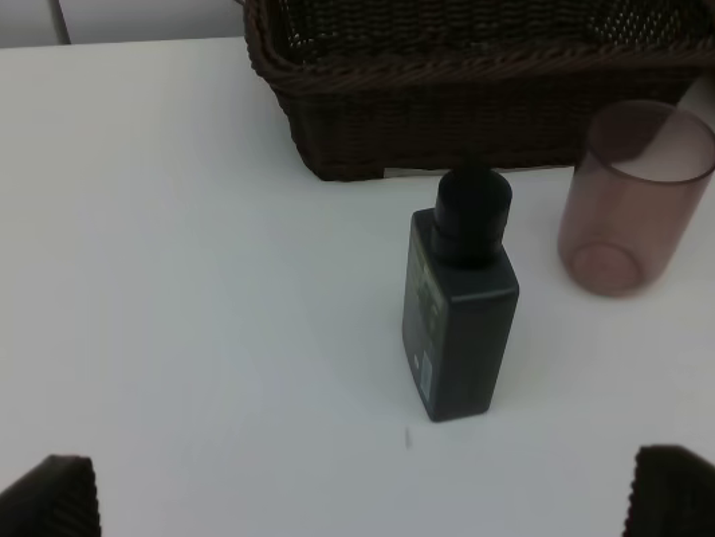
how far is pixel x=321, y=77 from pixel x=415, y=138 in real life -> 8.5 cm
From the dark basket at x=482, y=113, how far is pixel x=11, y=431? -> 32.5 cm
need distance pixel x=562, y=128 to pixel x=353, y=71 -> 14.8 cm
Can the camera see the cup right now? (Y/N) -> Y
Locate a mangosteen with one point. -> not in view
